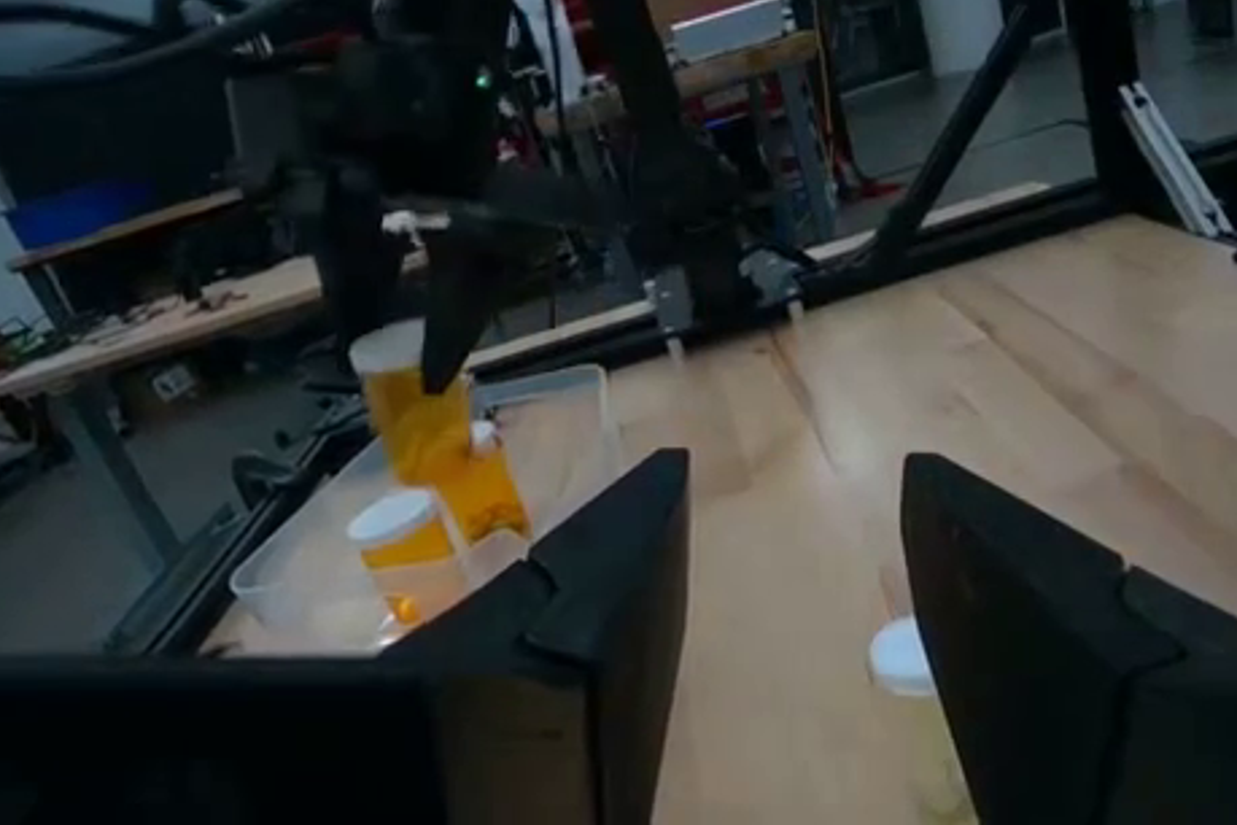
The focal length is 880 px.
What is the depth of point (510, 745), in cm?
4.4
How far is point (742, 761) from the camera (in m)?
0.326
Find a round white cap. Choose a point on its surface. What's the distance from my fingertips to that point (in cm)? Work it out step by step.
Where the fingertips would meet: at (815, 501), depth ≈ 11.0 cm
Round white cap: at (400, 513), depth ≈ 43.9 cm
Forward = object depth - fingertip depth = 43.9 - 11.0 = 32.9 cm
Right of the fingertips ≈ -17.9 cm
Down from the fingertips ≈ 6.4 cm
Straight-line distance = √(forward² + right² + down²) = √(32.9² + (-17.9)² + 6.4²) = 38.0 cm
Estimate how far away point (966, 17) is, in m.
4.938
